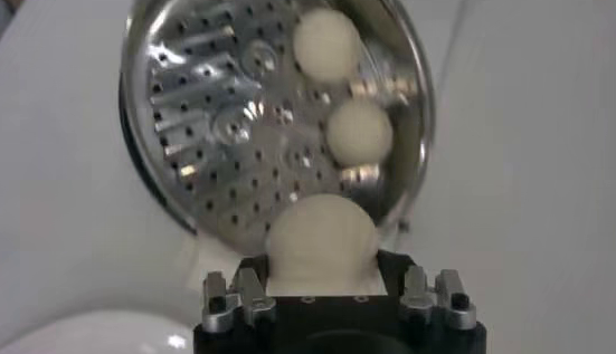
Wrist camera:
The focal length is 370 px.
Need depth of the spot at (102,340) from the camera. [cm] 40.5
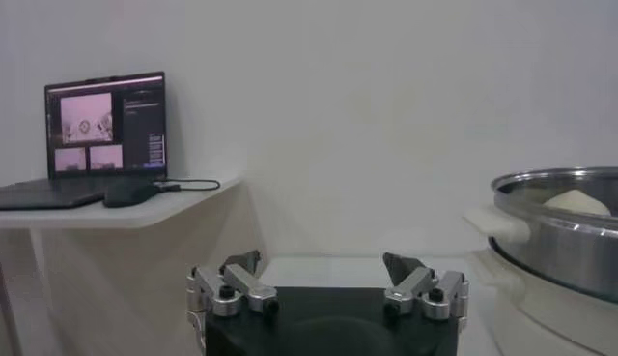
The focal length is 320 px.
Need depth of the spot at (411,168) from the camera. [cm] 69.2
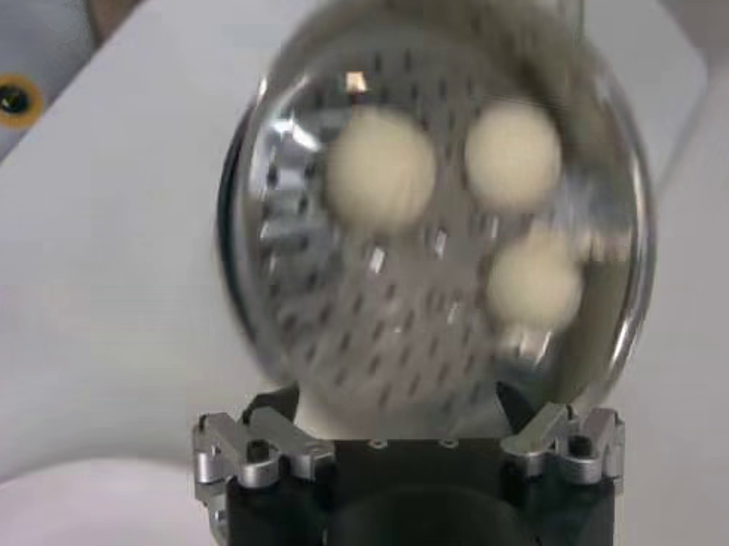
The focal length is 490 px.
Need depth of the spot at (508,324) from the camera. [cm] 36.5
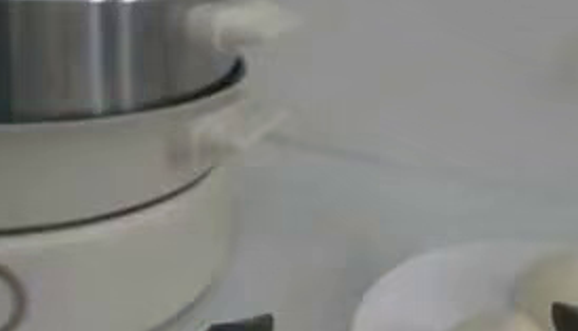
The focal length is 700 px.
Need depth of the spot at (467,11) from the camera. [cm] 66.3
